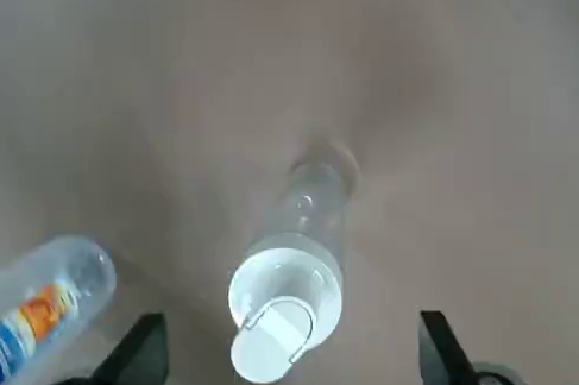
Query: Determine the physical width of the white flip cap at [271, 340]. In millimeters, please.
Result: 29
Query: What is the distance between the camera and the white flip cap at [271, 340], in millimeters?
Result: 209
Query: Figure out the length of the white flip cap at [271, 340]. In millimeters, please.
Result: 45
